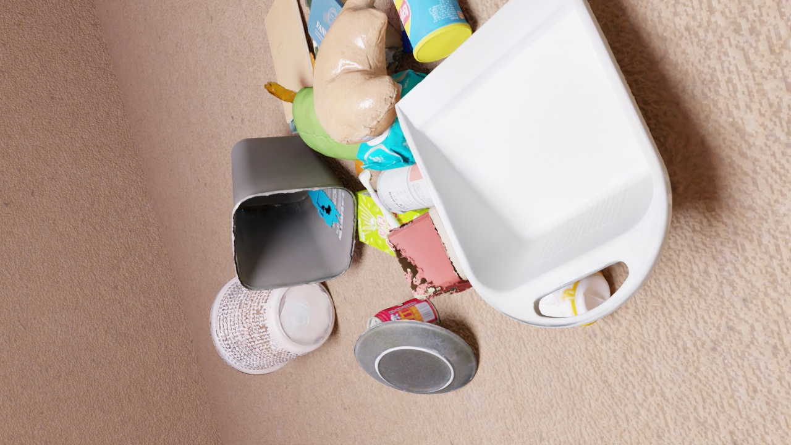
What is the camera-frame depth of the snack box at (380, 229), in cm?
87.2
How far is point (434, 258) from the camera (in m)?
0.62
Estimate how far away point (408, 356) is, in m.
0.80
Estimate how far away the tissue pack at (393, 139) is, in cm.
73.9
